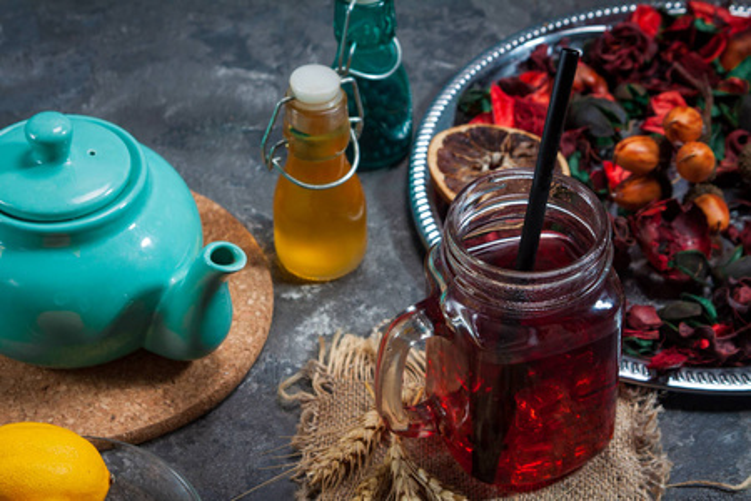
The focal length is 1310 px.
The metal wire clasp on bottle @ (284,142) measures 0.050 metres across.
The true width of the glass bottle with yellow oil @ (317,181) is 0.041 metres.
To fit around the glass mason jar mug, the fingers should spread 0.095 metres.
The span of the glass bottle with yellow oil @ (317,181) along its longest direction is 0.109 metres.
Width-wise, the black drinking straw comes in at 0.006 metres.
The estimated depth of the glass bottle with yellow oil @ (317,181) from the camera is 0.660 metres.
From the glass bottle with yellow oil @ (317,181) to the black drinking straw @ (546,159) it is 0.189 metres.
